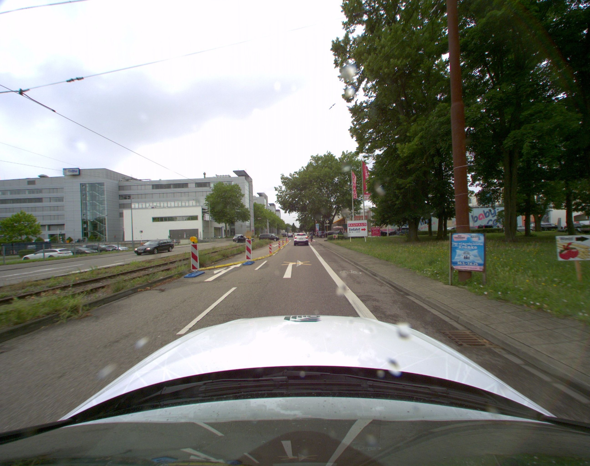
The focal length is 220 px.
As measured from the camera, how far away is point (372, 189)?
1105 inches

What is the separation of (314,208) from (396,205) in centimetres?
3021

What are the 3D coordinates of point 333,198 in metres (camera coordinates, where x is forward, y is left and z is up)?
(58.11, -9.02, 8.76)

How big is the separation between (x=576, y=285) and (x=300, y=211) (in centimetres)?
4915

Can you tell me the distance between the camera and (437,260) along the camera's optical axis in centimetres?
735

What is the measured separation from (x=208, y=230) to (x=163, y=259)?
185ft

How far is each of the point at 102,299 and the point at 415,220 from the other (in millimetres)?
23645

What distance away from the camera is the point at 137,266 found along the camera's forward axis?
12.6m

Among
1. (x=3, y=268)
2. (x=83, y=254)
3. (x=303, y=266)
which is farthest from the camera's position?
(x=83, y=254)

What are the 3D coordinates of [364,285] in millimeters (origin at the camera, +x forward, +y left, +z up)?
(6283, -1850, -1516)

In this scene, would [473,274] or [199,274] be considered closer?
[473,274]

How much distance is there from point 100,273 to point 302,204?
42.8 meters

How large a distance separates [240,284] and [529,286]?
674 cm

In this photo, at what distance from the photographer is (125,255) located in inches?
931

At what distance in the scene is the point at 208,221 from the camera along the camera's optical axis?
69738 mm

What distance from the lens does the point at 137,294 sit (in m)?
6.28

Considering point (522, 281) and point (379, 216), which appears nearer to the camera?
point (522, 281)

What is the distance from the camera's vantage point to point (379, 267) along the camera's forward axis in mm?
8558

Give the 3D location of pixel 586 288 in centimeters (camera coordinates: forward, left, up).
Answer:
(422, -550, -108)

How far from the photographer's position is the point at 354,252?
14942 millimetres

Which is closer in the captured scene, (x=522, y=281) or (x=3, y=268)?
(x=522, y=281)

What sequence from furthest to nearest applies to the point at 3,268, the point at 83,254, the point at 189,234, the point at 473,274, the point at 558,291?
the point at 189,234, the point at 83,254, the point at 3,268, the point at 473,274, the point at 558,291

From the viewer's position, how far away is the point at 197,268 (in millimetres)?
8899
